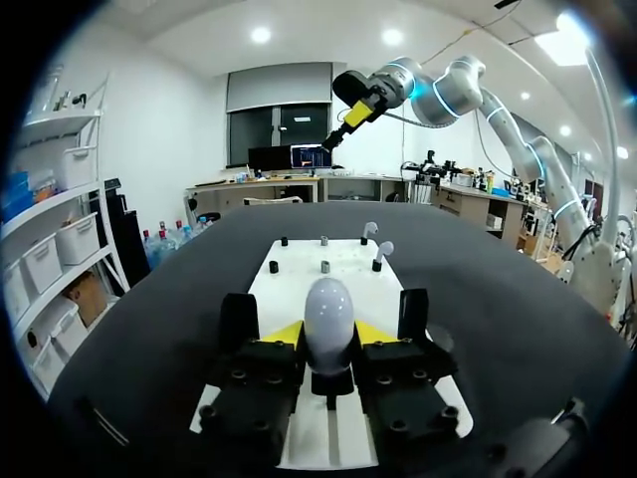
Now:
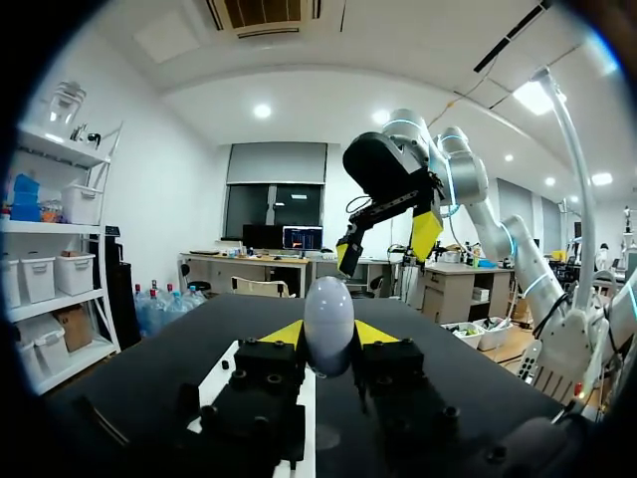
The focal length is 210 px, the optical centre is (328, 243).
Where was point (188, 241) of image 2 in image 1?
[192, 175]
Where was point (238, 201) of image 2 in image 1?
[240, 127]
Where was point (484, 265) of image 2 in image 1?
[497, 193]
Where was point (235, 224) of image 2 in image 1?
[239, 150]
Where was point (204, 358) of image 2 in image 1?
[239, 268]
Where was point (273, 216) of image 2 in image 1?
[279, 137]
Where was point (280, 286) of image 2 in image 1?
[294, 201]
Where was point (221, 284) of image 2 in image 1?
[231, 211]
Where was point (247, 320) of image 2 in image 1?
[279, 223]
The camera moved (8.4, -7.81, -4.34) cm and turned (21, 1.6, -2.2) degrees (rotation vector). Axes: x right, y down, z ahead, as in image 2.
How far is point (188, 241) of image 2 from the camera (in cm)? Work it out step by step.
In image 1: (192, 175)
Lens distortion: too large to triangulate
Estimated depth ≈ 241.1 cm
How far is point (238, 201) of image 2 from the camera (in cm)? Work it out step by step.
In image 1: (240, 127)
Lens distortion: too large to triangulate
Estimated depth ≈ 302.8 cm
